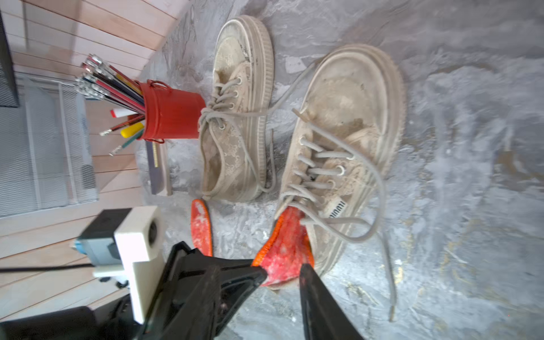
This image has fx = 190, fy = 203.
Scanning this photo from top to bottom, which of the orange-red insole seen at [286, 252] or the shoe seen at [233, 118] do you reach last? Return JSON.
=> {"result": "the orange-red insole"}
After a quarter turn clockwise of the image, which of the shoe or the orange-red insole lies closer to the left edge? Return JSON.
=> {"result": "the orange-red insole"}
